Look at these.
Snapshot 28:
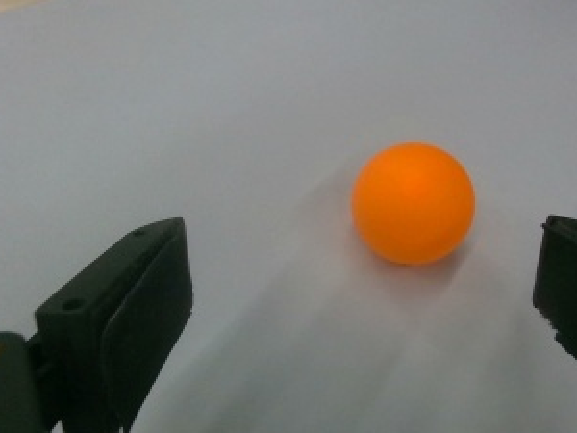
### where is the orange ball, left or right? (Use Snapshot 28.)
right

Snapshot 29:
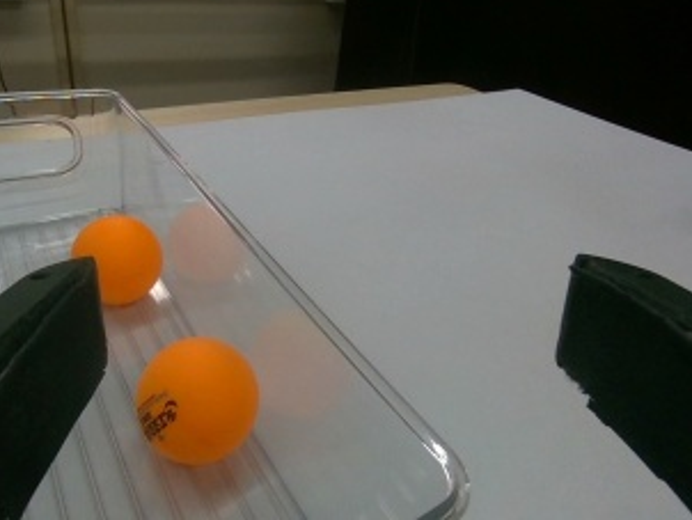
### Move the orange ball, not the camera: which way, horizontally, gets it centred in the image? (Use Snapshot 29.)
right

